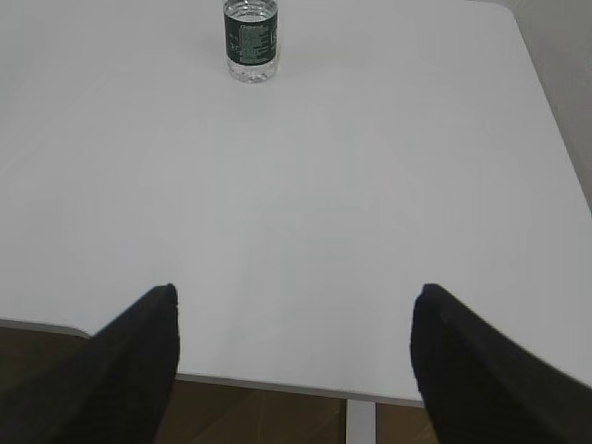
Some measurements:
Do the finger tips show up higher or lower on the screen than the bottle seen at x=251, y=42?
Lower.
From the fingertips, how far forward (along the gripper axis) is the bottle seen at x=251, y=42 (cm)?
43.0cm.
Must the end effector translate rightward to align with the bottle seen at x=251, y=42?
No.
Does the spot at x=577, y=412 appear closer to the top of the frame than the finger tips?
No.
